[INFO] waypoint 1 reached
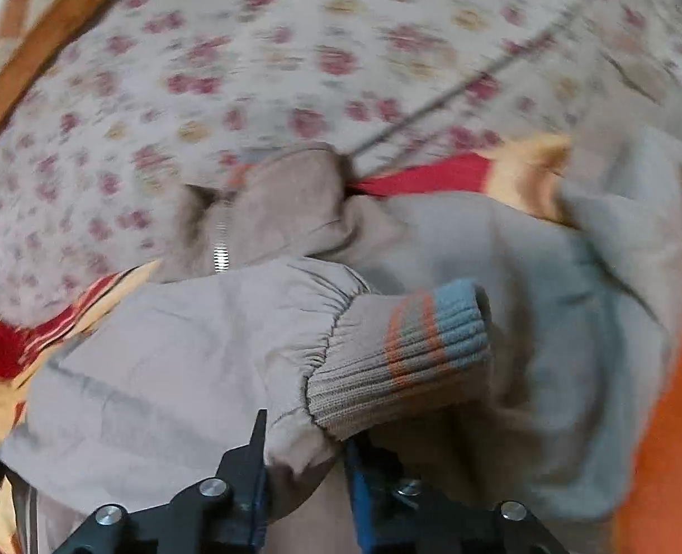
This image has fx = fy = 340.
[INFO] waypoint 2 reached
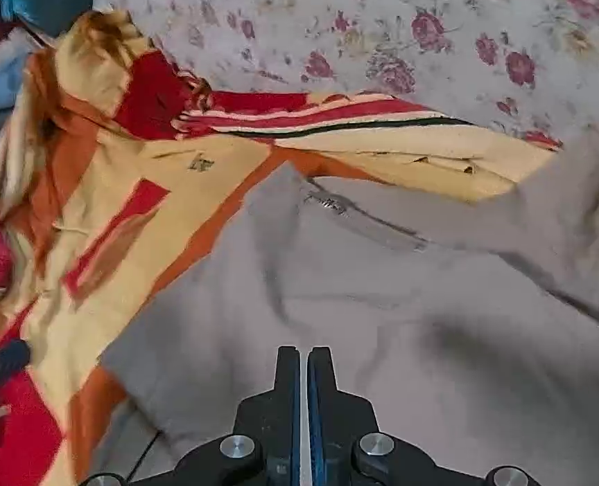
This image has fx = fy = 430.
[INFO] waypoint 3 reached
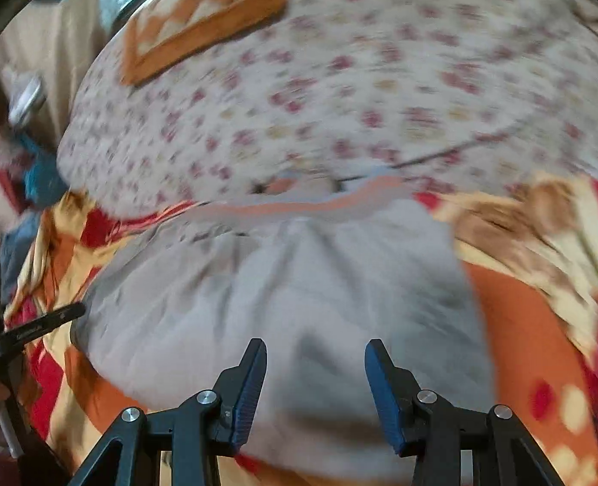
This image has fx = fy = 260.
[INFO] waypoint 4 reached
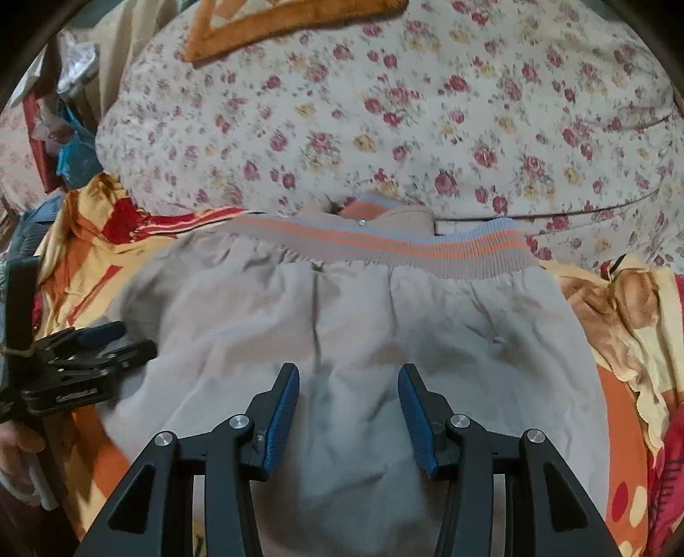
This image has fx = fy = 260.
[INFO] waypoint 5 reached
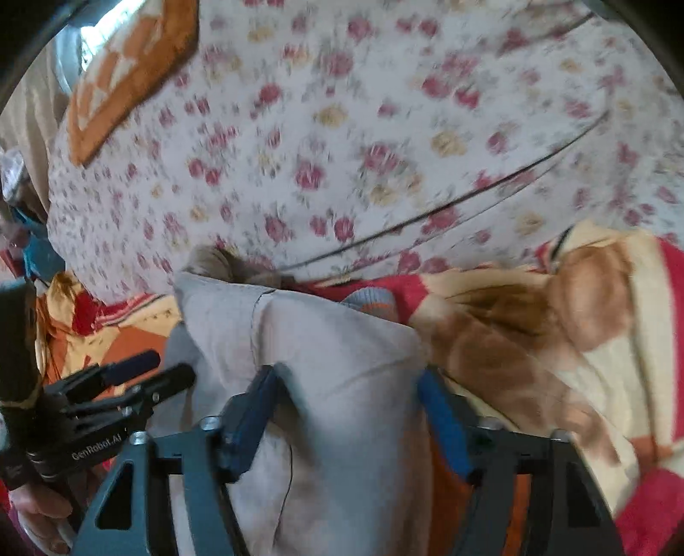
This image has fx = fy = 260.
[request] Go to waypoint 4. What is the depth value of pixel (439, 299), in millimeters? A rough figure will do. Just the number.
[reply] 166
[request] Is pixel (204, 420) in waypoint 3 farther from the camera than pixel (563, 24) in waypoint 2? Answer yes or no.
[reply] No
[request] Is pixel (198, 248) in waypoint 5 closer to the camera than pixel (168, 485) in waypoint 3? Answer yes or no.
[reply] No
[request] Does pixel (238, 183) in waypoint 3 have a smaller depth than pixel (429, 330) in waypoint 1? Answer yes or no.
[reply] No
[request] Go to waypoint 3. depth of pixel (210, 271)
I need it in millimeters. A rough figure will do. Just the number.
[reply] 247
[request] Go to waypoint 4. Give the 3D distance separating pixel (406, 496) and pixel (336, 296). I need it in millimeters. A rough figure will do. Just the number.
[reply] 128
